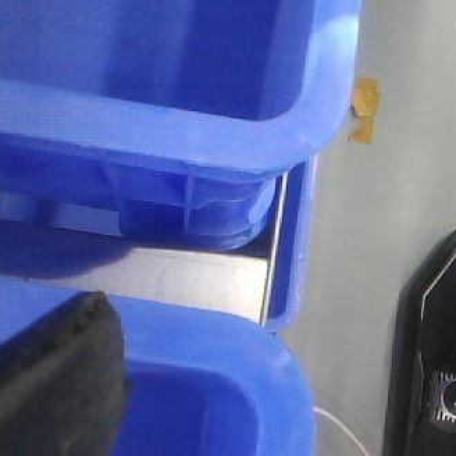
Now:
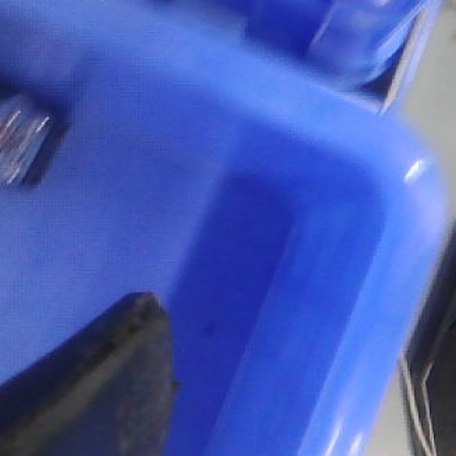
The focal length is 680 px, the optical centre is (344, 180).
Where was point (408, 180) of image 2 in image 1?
[269, 379]
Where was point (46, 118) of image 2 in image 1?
out of view
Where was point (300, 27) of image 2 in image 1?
[169, 213]
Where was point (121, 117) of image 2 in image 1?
hidden
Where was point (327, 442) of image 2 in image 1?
out of view
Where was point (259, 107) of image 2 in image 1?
hidden
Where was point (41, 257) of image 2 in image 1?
out of view
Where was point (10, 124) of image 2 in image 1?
out of view
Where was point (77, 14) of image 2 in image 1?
out of view
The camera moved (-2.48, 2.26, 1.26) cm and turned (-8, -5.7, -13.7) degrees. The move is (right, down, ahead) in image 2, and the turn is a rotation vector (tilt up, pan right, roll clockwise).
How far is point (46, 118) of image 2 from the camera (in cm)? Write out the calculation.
Match in image 1: out of view, so can't triangulate
Estimated depth ≈ 28.1 cm
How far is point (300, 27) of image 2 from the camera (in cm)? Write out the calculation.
Match in image 1: (169, 213)
Lens distortion: small
With the camera's turn undone = (169, 213) rotated by (8, 5.7, 13.7) degrees = (247, 85)
Shift in y = 85 − 27 = 58 px
Pixels from centre = 85 − 180 = -95 px
Depth = (focal length × move down − pixels from centre × move ahead) / shift = (680 × 2.26 − (-95) × 1.26) / 58 = (1536.8 − (-119.7)) / 58 = 1656.5 / 58 = 28.6 cm
